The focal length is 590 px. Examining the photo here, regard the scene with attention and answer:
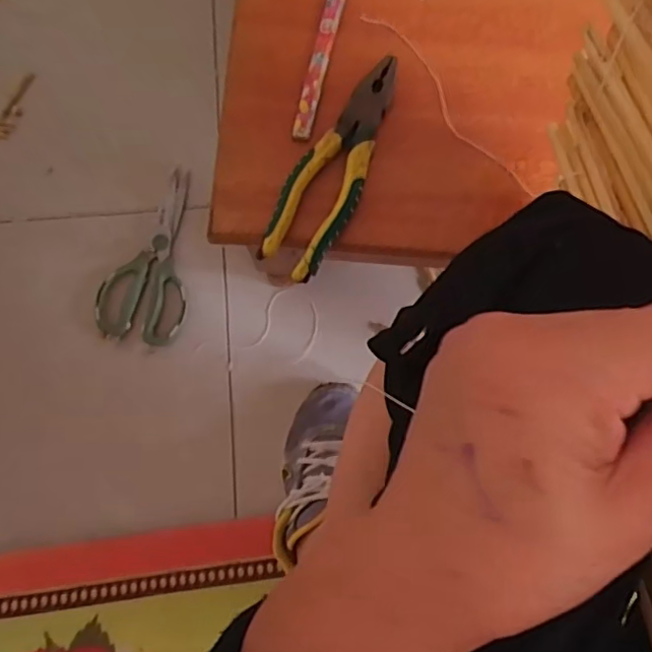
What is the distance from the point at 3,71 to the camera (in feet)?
2.429

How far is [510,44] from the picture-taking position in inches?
18.84

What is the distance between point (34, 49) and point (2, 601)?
0.668 metres

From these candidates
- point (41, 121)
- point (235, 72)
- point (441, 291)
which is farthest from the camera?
point (41, 121)

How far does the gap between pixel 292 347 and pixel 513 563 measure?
556 millimetres

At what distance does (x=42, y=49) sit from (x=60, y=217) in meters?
0.221

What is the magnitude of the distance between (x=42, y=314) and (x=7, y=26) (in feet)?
1.220

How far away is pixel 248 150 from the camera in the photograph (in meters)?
0.468

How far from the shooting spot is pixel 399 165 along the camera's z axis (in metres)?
0.456

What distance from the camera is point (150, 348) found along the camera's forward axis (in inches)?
27.14

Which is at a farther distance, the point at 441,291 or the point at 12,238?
the point at 12,238

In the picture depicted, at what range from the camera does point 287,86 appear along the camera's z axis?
0.485 metres

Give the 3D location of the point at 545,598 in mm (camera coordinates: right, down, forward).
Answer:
(56, 69, 148)

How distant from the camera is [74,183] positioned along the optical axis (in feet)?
2.483

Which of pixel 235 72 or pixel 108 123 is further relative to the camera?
pixel 108 123

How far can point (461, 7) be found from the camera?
486 millimetres

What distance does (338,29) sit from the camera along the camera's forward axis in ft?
1.550

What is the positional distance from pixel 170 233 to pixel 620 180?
509mm

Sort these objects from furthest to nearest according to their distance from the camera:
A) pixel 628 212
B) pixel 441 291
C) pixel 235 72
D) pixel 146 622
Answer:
pixel 146 622, pixel 235 72, pixel 628 212, pixel 441 291

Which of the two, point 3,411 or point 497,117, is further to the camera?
point 3,411

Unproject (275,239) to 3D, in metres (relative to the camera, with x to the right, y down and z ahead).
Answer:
(-0.038, -0.065, 0.438)

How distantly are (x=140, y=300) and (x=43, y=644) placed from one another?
0.387m

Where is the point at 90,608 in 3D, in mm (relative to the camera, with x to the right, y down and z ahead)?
(-255, 307, 636)
